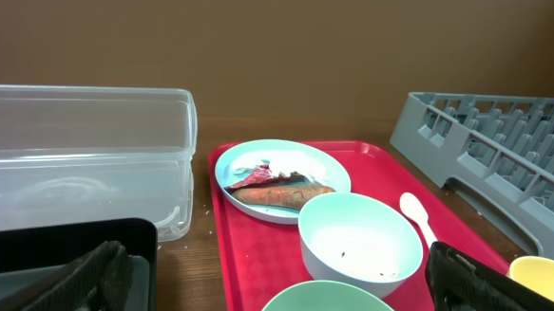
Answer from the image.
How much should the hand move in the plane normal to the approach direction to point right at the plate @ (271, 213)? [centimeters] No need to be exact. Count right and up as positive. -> -1, -16
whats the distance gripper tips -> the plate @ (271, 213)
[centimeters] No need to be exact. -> 28
